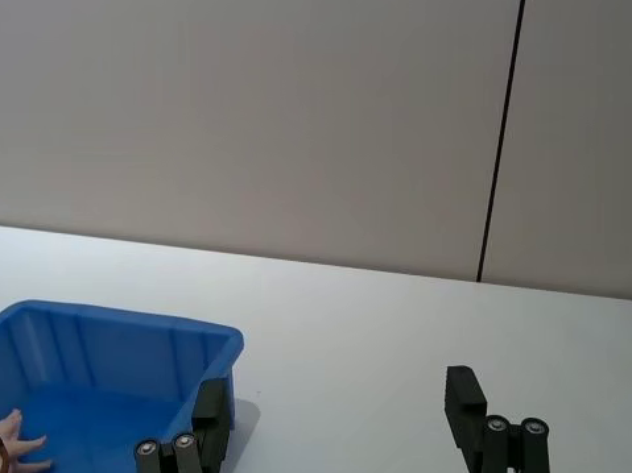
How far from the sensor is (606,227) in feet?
1.635

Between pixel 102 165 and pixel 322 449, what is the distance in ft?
1.369

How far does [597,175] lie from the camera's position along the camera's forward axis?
0.479 m

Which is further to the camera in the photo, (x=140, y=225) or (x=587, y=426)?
(x=140, y=225)

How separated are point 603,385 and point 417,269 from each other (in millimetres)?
217

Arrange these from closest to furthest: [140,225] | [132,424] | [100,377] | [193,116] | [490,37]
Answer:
[132,424] < [100,377] < [490,37] < [193,116] < [140,225]

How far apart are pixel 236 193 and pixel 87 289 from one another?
183mm

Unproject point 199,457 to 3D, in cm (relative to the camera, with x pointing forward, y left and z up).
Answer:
(13.5, 3.1, -5.9)

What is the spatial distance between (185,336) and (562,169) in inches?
14.58

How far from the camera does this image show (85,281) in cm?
54.1

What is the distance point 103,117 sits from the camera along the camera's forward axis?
56.7 centimetres

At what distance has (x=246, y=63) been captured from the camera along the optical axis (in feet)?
1.674

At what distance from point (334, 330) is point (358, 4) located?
0.956ft

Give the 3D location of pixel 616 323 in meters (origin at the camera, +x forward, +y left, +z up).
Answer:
(0.476, -0.281, -0.081)

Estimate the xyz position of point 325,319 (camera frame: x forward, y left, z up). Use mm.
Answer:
(483, -9, -78)

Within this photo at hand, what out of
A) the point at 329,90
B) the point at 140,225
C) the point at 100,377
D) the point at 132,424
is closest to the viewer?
the point at 132,424

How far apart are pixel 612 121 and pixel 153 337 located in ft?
1.391

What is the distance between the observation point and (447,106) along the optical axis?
48.5 centimetres

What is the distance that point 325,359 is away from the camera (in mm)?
432

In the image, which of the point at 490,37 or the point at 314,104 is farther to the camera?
the point at 314,104

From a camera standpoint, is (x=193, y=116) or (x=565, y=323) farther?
(x=193, y=116)

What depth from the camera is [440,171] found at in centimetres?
51.3

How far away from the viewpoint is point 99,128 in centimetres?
57.4
